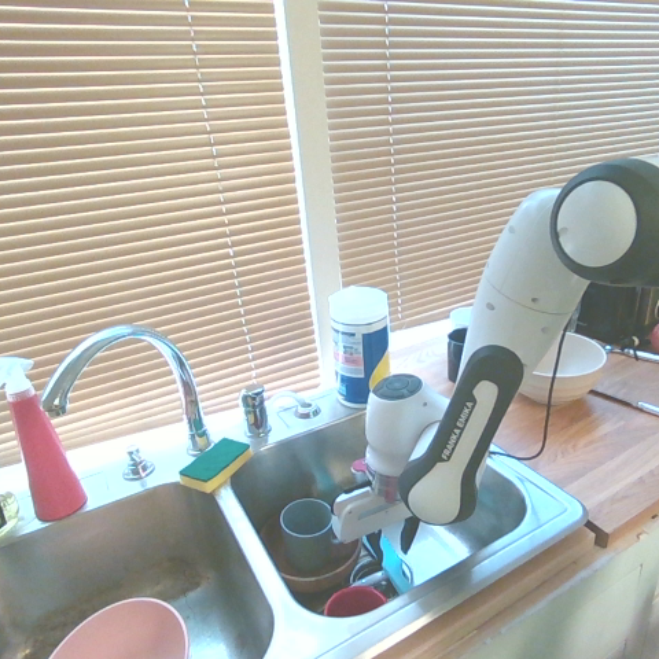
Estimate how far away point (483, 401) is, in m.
0.575
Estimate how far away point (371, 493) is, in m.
0.804
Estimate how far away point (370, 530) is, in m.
0.823
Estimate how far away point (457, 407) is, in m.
0.567
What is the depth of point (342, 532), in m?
0.795
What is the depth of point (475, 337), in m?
0.560
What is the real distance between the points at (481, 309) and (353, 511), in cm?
39.3
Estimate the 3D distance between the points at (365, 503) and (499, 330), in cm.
37.8
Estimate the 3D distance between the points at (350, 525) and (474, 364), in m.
0.373
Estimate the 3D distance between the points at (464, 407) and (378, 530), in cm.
37.5
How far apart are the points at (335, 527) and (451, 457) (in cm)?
29.9
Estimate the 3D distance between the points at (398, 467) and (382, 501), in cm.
5.7
